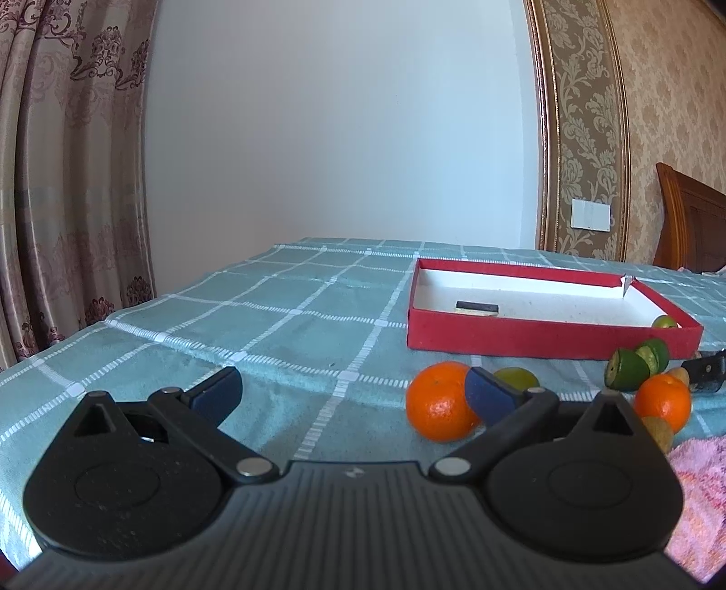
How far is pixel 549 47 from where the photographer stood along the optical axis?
0.710m

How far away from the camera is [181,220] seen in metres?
0.949

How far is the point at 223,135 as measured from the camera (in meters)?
0.886

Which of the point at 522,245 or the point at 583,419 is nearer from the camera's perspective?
the point at 583,419

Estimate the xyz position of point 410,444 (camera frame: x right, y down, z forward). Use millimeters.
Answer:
(29, 81, 161)

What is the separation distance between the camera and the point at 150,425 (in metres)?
0.082

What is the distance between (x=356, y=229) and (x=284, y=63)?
1.829 ft

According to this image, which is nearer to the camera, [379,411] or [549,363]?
[379,411]

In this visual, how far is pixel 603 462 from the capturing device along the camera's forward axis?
0.163ft

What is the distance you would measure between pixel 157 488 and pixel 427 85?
41.39 inches

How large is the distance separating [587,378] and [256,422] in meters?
0.235

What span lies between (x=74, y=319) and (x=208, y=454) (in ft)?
2.552

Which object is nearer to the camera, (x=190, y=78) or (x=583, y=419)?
(x=583, y=419)

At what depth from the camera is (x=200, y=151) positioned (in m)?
0.895

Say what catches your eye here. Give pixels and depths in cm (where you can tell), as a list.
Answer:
- pink towel [699,489]
- teal checked cloth [272,326]: 30.8 cm
- orange [437,408]: 15.2 cm
- red box [544,337]: 23.2 cm

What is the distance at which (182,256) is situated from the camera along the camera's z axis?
980mm

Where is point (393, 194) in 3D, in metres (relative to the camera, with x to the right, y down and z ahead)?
(0.112, -0.268, 0.939)

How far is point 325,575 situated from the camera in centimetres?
3.5
